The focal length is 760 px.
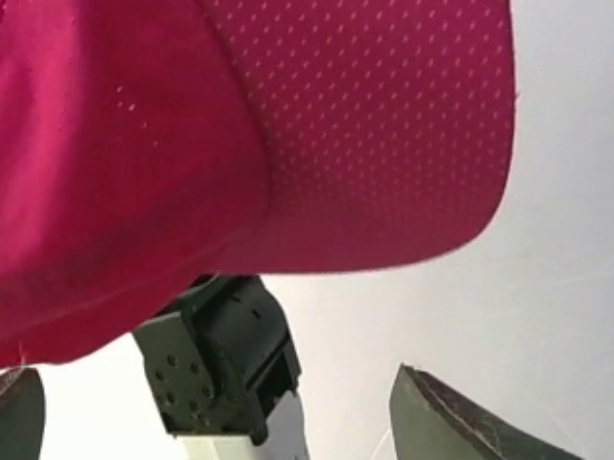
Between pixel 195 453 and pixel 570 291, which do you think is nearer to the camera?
pixel 195 453

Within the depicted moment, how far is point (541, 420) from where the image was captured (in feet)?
2.488

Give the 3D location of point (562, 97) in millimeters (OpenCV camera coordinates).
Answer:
(227, -117, 717)

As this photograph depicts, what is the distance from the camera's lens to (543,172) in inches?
28.70

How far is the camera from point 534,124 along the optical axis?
72.6 centimetres

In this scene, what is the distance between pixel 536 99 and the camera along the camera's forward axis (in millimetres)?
723

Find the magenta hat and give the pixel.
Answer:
(102, 76)

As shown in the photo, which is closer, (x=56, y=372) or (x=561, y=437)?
(x=561, y=437)

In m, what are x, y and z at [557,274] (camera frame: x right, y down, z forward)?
(0.233, 0.043, 0.737)

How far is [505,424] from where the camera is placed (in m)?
0.113

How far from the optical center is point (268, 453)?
1.311ft

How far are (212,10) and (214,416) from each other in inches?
9.52

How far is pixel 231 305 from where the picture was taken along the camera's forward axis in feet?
1.287

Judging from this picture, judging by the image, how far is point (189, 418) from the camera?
1.285 ft

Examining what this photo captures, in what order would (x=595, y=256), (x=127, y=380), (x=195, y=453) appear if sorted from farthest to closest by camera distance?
1. (x=127, y=380)
2. (x=595, y=256)
3. (x=195, y=453)

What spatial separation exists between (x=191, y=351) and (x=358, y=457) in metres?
0.499

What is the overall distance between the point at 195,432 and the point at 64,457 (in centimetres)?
61.6

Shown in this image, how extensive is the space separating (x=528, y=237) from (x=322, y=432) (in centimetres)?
29.9
